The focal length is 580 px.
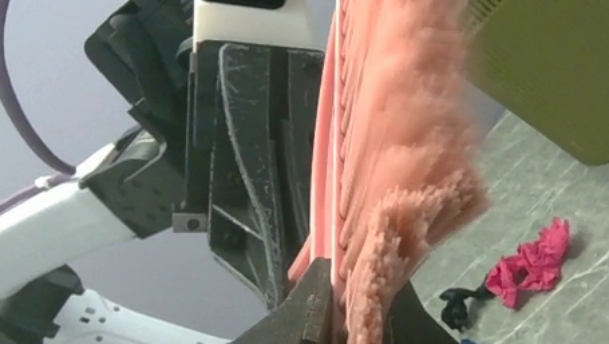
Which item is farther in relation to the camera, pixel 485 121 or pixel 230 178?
pixel 485 121

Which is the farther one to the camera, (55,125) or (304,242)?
(55,125)

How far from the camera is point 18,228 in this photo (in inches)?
18.07

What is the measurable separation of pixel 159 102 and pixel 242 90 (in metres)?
0.108

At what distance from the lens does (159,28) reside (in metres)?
0.336

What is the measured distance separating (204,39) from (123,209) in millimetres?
181

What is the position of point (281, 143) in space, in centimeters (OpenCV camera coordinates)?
(-0.9, -1.2, 26.1)

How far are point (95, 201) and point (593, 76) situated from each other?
1.355ft

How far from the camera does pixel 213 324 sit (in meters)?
0.857

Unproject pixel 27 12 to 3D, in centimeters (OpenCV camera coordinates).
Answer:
(-33.7, -19.5, 77.3)

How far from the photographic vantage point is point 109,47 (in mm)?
349

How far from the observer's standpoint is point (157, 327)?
0.556 m

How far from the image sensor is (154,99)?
13.95 inches

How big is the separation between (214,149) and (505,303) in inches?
14.47

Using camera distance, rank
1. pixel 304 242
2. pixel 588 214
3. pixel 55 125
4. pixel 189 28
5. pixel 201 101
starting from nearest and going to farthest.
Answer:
pixel 304 242, pixel 201 101, pixel 189 28, pixel 588 214, pixel 55 125

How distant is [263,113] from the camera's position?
10.33 inches

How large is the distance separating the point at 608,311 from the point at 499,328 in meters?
0.126

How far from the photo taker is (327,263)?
13.2 centimetres

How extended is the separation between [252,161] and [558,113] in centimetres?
37.2

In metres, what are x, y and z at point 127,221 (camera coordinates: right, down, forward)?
(-0.120, 0.035, 0.420)

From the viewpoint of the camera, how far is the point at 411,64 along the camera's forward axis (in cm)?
10.2

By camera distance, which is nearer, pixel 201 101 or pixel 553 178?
pixel 201 101

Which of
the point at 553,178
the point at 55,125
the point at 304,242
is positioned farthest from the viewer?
the point at 55,125
